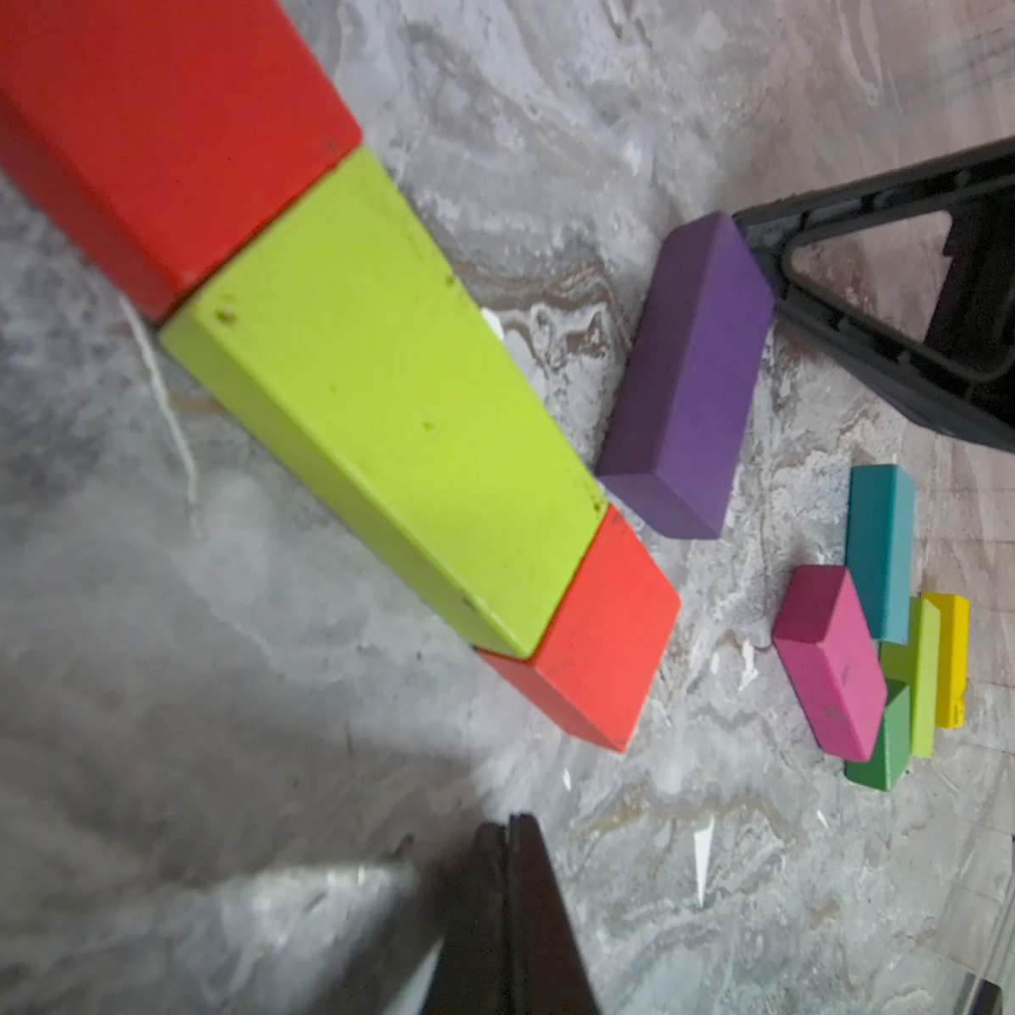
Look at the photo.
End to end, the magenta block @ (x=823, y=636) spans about 0.06 meters.
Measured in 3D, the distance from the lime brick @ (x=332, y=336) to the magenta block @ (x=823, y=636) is 0.15 meters.
